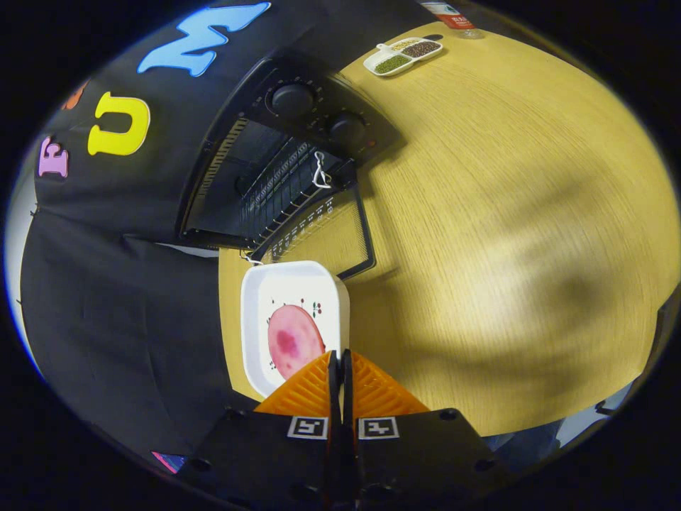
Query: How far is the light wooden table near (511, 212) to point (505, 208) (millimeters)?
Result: My estimate is 7 mm.
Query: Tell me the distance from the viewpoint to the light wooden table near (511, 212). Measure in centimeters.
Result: Close to 14.5 cm.
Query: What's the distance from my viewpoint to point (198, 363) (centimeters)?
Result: The depth is 53.7 cm.
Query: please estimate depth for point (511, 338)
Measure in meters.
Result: The camera is 0.131 m from point (511, 338).
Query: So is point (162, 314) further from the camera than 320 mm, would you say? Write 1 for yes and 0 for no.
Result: 1
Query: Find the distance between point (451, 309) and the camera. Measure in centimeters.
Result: Approximately 17.4 cm.
